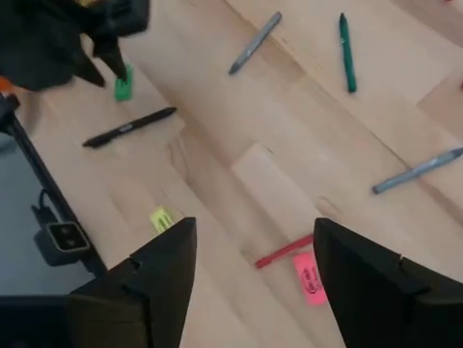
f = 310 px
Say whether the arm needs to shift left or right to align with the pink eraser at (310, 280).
right
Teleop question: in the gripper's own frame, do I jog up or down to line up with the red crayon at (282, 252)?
down
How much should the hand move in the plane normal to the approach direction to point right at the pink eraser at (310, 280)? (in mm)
right by 69; down by 149
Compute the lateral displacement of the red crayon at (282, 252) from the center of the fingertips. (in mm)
right by 44
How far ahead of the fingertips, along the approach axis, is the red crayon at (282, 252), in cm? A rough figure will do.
18
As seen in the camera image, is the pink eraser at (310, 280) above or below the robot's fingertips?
below
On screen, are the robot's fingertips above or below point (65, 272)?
above
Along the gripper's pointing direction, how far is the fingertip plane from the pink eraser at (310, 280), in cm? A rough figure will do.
16
